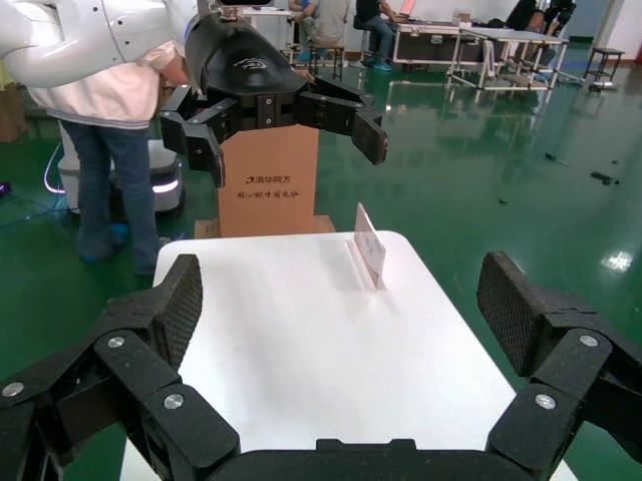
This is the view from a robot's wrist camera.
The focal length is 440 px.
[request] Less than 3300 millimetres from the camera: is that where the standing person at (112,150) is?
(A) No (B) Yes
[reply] (B)
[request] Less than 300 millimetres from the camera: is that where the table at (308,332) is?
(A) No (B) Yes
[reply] (A)
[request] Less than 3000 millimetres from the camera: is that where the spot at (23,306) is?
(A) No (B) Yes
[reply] (B)
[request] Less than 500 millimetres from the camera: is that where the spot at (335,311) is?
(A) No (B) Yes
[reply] (A)
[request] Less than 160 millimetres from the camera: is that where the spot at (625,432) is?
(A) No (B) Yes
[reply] (B)
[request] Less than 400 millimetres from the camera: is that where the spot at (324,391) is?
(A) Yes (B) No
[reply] (B)
